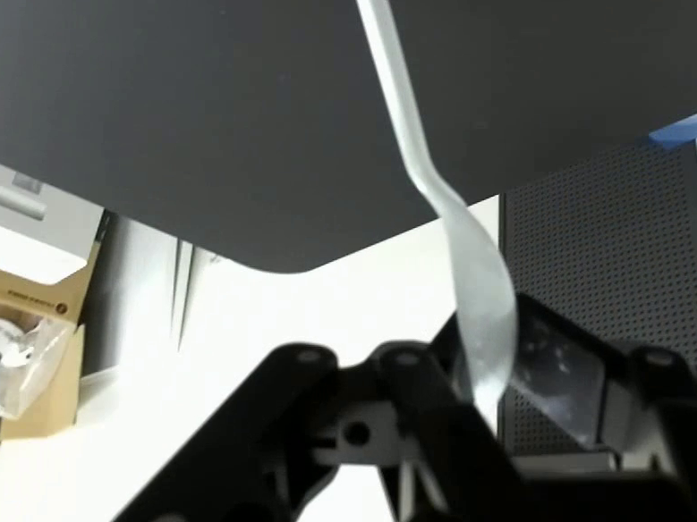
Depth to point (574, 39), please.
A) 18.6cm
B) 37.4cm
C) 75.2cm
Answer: B)
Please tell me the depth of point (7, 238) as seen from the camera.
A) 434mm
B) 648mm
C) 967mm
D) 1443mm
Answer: D)
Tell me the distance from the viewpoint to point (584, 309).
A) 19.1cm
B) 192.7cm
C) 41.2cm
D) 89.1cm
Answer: D)
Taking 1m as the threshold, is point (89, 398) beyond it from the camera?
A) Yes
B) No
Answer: A)
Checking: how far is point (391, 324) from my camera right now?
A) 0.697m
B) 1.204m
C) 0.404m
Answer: B)
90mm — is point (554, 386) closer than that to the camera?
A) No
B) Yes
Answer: A)
